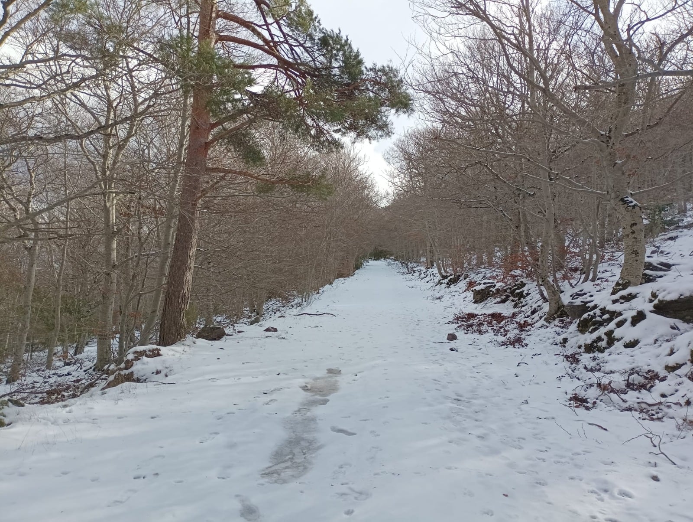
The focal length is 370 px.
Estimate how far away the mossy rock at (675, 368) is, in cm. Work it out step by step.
Edges: (664, 367), (685, 364)
True size ≈ 25.7 cm
Size in pixels = √((685 − 664)² + (367 − 364)²) = 21 px
Depth = focal length × true size ÷ size in pixels = 370 × 25.7 ÷ 21 = 452.8 cm
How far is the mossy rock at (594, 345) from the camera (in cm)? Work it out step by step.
Edges: (583, 350), (604, 339)
True size ≈ 35.9 cm
Size in pixels = √((604 − 583)² + (350 − 339)²) = 24 px
Depth = focal length × true size ÷ size in pixels = 370 × 35.9 ÷ 24 = 553.5 cm
